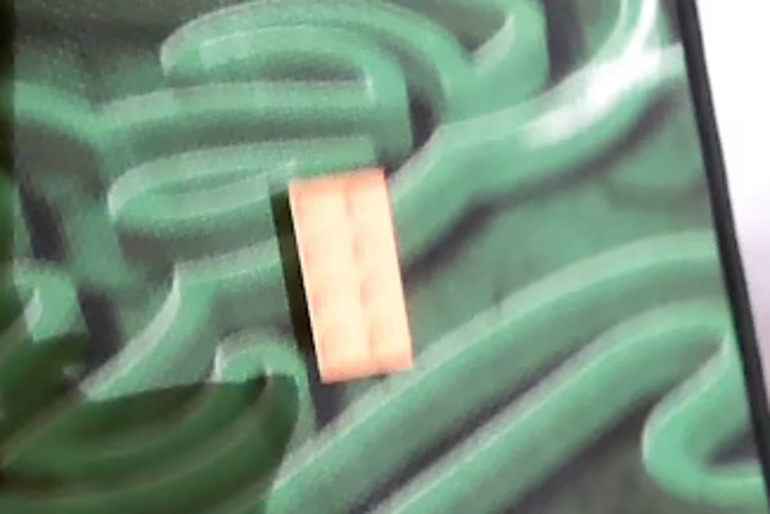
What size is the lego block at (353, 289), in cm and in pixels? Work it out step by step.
True span ≈ 3.6 cm
Edges: (336, 176), (367, 375)
Span in the image = sqrt((367 - 336)^2 + (375 - 176)^2) = 201 px
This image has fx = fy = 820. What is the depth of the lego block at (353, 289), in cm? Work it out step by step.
Depth = focal length * true span / span in the image = 820 * 3.6 / 201 = 14.7 cm
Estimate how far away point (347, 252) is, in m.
0.145
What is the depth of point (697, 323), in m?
0.162
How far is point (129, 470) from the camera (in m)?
0.159
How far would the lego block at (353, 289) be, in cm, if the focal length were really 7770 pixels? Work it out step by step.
Depth = focal length * true span / span in the image = 7770 * 3.6 / 201 = 139.2 cm
